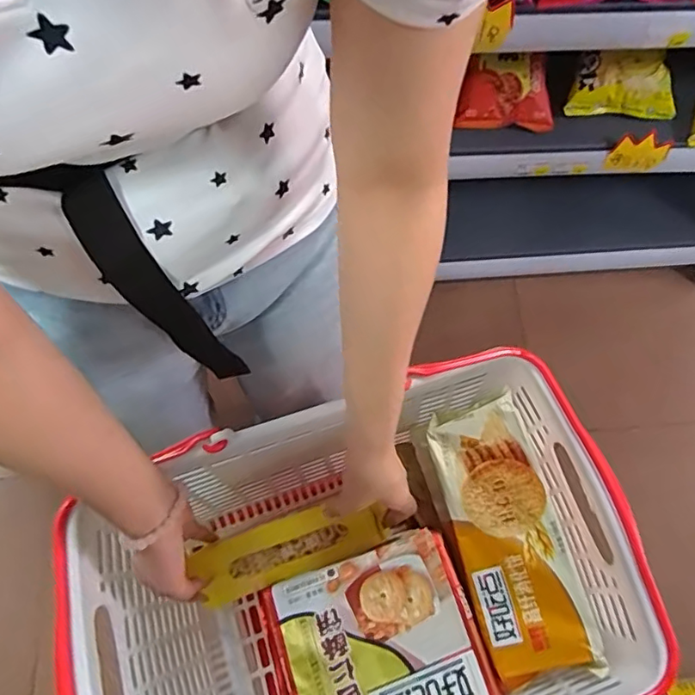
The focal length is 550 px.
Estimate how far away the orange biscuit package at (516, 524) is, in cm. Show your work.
Endpoints: (464, 412), (555, 671)
Actual span ~ 25.3 cm
Apparent span = sqrt((555 - 464)**2 + (671 - 412)**2) = 275 px
Depth = focal length * actual span / apparent span = 550 * 25.3 / 275 = 50.6 cm
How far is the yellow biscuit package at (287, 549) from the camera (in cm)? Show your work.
Endpoints: (195, 581), (381, 513)
Actual span ~ 19.1 cm
Apparent span = sqrt((381 - 195)**2 + (581 - 513)**2) = 198 px
Depth = focal length * actual span / apparent span = 550 * 19.1 / 198 = 53.1 cm
